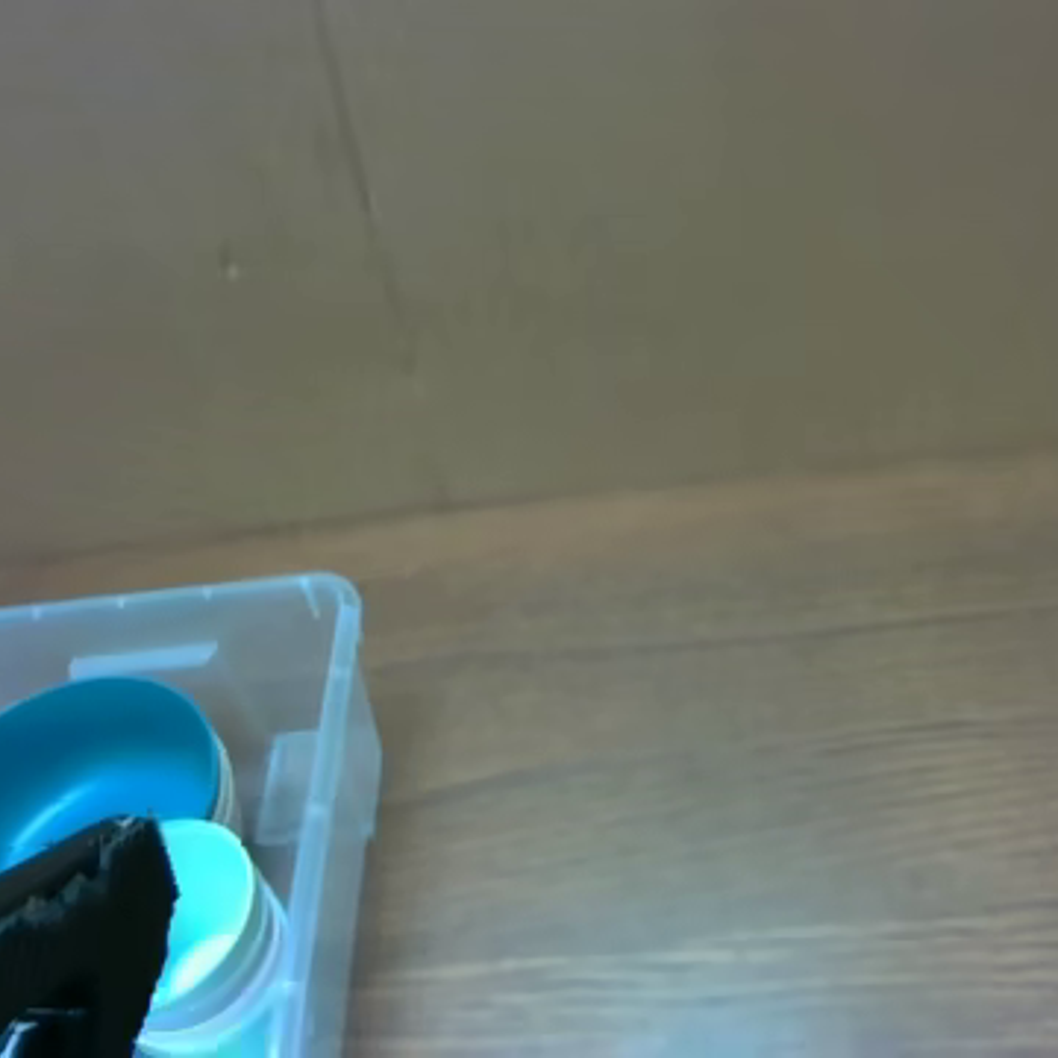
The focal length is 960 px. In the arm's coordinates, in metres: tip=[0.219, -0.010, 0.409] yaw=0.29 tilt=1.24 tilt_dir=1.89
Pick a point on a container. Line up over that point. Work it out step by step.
Container: pixel (342, 733)
Where the gripper would land: below the picture
Gap right in the picture ≈ -0.158 m
Gap up in the picture ≈ 0.222 m
Picture right, in the arm's axes = (cos(yaw), sin(yaw)) = (cos(0.29), sin(0.29)) = (0.958, 0.286)
Picture up, in the arm's axes = (-sin(yaw), cos(yaw)) = (-0.286, 0.958)
Move = gap right × picture right + gap up × picture up = -0.158 × (0.958, 0.286) + 0.222 × (-0.286, 0.958) = (-0.215, 0.167) m
Goal = tip + move = (0.219, -0.010) + (-0.215, 0.167) = (0.004, 0.157) m
Distance to move = √((-0.215)² + 0.167²) = 0.272 m
Lined up already (within 0.02 m)? 0.272 ≥ 0.02, so no
